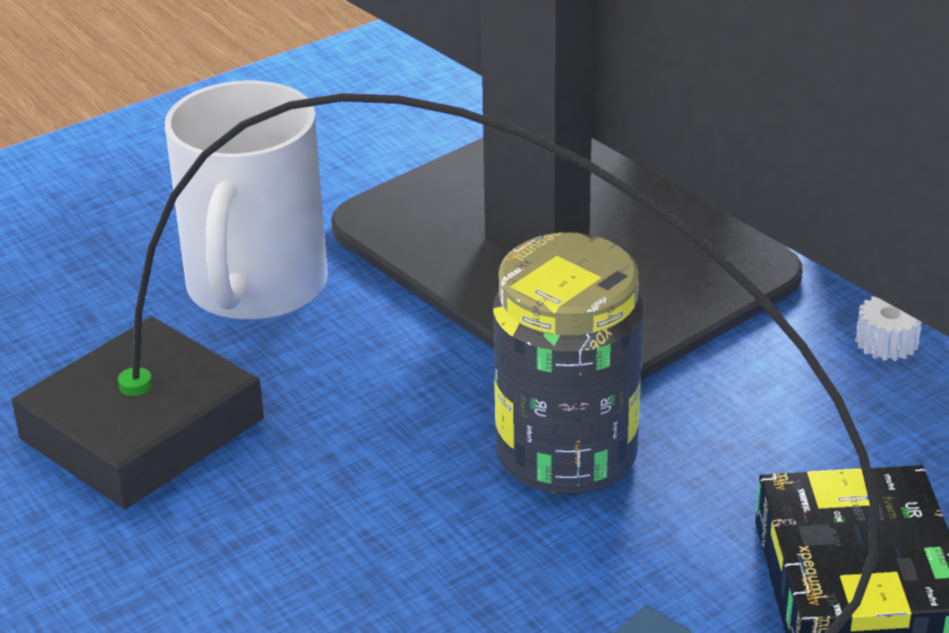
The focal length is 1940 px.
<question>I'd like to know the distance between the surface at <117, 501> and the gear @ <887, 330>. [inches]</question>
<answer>15.0</answer>
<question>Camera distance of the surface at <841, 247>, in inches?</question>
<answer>34.2</answer>
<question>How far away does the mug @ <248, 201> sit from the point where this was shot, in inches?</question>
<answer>37.9</answer>
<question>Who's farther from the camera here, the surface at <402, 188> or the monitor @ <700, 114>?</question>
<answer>surface at <402, 188></answer>
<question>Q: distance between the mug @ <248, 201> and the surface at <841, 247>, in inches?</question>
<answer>11.5</answer>
